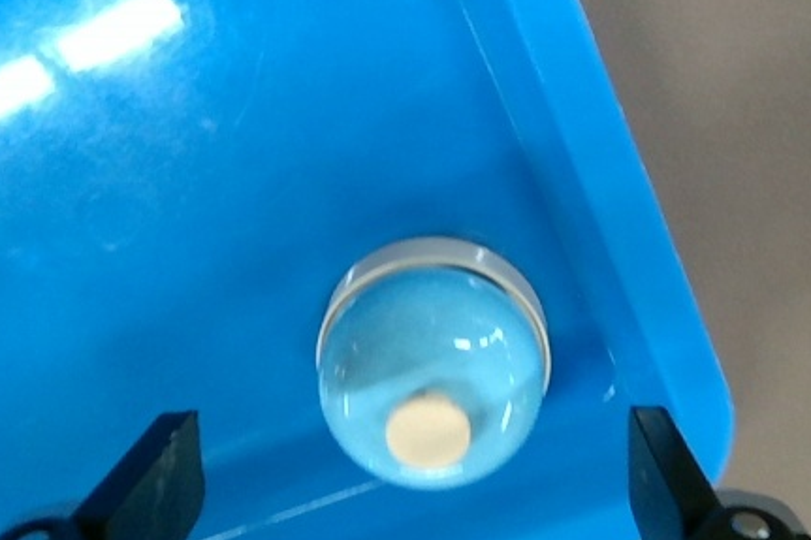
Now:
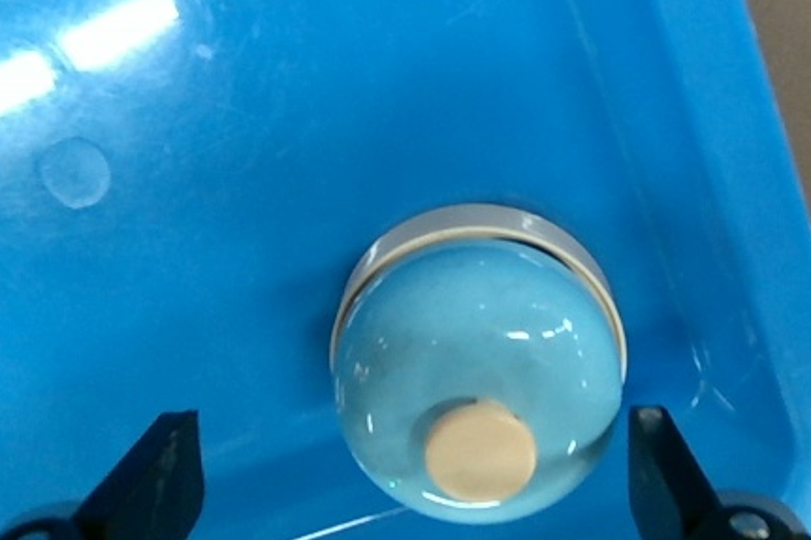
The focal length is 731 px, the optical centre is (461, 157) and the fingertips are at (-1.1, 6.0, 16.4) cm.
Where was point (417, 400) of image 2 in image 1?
[382, 393]
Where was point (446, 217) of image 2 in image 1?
[405, 248]
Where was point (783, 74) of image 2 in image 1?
[643, 118]
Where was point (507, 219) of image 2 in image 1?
[452, 249]
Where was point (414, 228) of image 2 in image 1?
[381, 257]
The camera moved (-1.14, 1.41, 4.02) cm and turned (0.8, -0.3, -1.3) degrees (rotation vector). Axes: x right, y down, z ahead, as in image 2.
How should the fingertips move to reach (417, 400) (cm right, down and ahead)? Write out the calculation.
Match in image 1: (382, 393)
Lens distortion: small
With the camera's turn undone = (382, 393) rotated by (-0.8, 0.3, 1.3) degrees = (380, 402)
Parallax in x = 380 − 417 = -37 px
Pixels from centre = 380 − 461 = -81 px
Depth = (focal length × move right − pixels from centre × move ahead) ÷ parallax = (731 × (-1.14) − (-81) × 4.02) ÷ (-37) = (-833.34 − (-325.62)) ÷ (-37) = -507.72 ÷ (-37) = 13.7 cm
Right of the camera = (x − centre x) × depth ÷ focal length = (417 − 461) × 13.7 ÷ 731 = -0.8 cm
Down from the camera = (y − centre y) × depth ÷ focal length = (400 − 157) × 13.7 ÷ 731 = 4.6 cm
Offset = (right, down, depth) − fingertips = (-0.8, 4.6, 13.7) − (-1.1, 6.0, 16.4) = (0.3, -1.4, -2.7) cm
Would closing now pinch that exact spot? maybe
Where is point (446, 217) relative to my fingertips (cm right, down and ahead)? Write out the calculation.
Match in image 1: (405, 248)
Lens distortion: small
With the camera's turn undone = (405, 248) rotated by (-0.8, 0.3, 1.3) degrees = (407, 257)
Parallax in y = 257 − 217 = 40 px
Pixels from centre = 257 − 157 = 100 px
Depth = (focal length × move down − pixels from centre × move ahead) ÷ parallax = (731 × 1.41 − 100 × 4.02) ÷ 40 = (1030.71 − 402) ÷ 40 = 628.71 ÷ 40 = 15.7 cm
Right of the camera = (x − centre x) × depth ÷ focal length = (446 − 461) × 15.7 ÷ 731 = -0.3 cm
Down from the camera = (y − centre y) × depth ÷ focal length = (217 − 157) × 15.7 ÷ 731 = 1.3 cm
Offset = (right, down, depth) − fingertips = (-0.3, 1.3, 15.7) − (-1.1, 6.0, 16.4) = (0.8, -4.7, -0.7) cm
Would closing now pinch that exact spot? no
